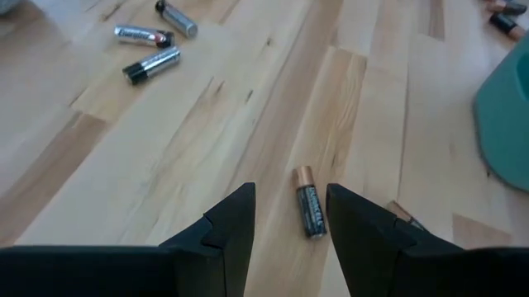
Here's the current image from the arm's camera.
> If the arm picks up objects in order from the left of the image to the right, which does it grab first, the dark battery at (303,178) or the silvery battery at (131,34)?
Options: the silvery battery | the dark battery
the silvery battery
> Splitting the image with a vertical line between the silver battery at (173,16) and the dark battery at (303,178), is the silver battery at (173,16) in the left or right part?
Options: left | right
left
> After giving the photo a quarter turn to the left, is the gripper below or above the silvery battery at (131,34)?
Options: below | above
above
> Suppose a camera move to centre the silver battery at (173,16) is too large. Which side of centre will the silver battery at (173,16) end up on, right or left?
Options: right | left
right
